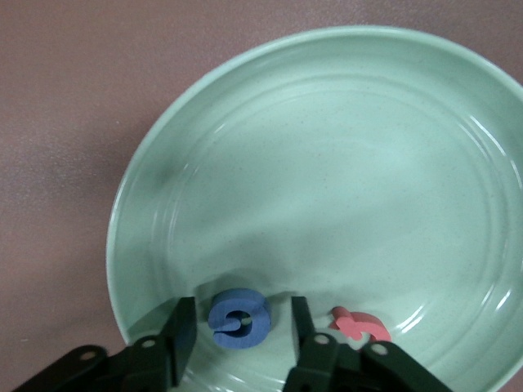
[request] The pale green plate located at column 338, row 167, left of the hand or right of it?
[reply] right
